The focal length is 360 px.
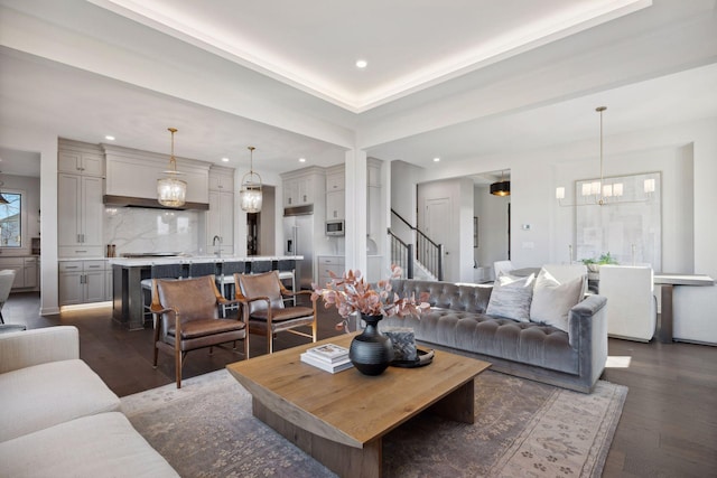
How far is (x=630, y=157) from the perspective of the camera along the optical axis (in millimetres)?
5816

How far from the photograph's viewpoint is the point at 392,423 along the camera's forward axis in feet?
4.87

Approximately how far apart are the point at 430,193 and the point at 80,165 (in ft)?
23.8

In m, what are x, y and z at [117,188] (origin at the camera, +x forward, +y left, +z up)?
(6.48, 4.39, 0.92)

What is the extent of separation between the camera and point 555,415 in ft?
7.50

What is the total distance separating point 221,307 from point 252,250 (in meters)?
5.57

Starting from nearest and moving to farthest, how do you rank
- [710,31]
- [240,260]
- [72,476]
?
[72,476], [710,31], [240,260]

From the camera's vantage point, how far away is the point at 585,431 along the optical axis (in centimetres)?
210

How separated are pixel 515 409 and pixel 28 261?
10645mm

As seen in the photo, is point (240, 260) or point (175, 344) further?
point (240, 260)

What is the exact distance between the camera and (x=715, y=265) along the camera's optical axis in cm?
485

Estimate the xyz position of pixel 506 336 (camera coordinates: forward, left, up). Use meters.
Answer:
(2.90, -1.21, -0.79)

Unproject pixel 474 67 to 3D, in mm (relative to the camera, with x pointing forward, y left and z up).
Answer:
(3531, -1150, 1700)

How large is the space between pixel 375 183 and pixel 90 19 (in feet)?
17.7

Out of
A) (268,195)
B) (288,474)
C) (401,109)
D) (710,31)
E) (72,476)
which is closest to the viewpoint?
(72,476)

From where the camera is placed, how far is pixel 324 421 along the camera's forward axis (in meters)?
1.50

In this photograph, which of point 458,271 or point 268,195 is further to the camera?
point 268,195

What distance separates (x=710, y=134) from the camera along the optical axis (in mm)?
5016

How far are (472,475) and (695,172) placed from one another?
5.76m

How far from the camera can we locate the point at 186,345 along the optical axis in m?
2.86

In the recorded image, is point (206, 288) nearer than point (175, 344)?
No

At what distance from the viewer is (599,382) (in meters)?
2.83

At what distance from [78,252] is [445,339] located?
6434mm
